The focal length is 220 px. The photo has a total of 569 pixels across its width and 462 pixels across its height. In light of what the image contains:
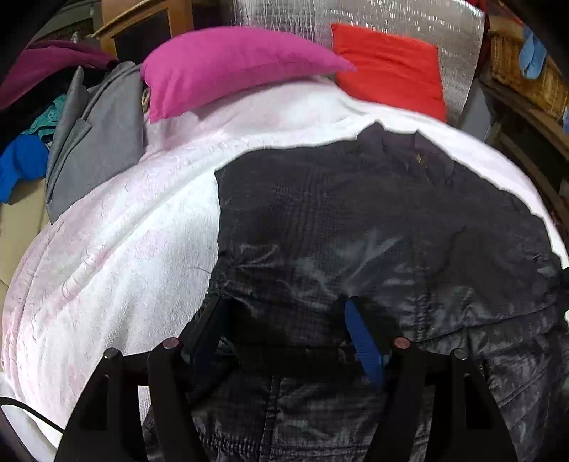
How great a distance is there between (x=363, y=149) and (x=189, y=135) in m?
0.32

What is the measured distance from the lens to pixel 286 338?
107 mm

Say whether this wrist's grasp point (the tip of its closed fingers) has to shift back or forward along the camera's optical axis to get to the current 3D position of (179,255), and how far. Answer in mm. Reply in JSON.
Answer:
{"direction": "forward", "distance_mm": 57}

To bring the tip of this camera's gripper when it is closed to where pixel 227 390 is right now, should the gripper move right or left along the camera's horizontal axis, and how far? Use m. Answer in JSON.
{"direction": "left", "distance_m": 0.035}

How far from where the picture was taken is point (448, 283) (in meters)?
0.11

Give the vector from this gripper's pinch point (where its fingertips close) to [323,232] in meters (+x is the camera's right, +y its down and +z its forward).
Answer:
(0.025, -0.042, 0.008)

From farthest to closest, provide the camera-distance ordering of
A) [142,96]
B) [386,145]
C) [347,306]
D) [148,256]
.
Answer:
1. [142,96]
2. [386,145]
3. [148,256]
4. [347,306]

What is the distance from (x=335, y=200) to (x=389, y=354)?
0.12 meters

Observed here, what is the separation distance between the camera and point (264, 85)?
0.35 metres

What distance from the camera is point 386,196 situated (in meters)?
0.17

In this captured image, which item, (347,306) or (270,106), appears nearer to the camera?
(347,306)

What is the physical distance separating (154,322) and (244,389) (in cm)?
9.4

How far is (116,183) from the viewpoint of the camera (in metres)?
0.29

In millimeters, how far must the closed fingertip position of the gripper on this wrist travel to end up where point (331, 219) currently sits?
63

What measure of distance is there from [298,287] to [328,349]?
38 millimetres

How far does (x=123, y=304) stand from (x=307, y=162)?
0.744 ft

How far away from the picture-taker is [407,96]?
46.2 cm

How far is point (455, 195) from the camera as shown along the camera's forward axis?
19.8cm

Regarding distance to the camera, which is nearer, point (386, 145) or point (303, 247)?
point (303, 247)

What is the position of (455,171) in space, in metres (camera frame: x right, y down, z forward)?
(0.258, -0.109, 0.241)

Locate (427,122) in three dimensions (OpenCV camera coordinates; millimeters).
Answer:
(362, -305, 398)

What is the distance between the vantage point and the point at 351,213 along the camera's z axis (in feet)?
0.49

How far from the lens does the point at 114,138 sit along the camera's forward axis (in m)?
0.30

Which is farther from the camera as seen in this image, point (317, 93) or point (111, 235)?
point (317, 93)

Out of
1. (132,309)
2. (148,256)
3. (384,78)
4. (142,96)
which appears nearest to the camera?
(132,309)

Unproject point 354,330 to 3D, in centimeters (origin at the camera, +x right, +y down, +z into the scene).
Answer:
(3.2, 4.0, 9.2)

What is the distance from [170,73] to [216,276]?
1.066 feet
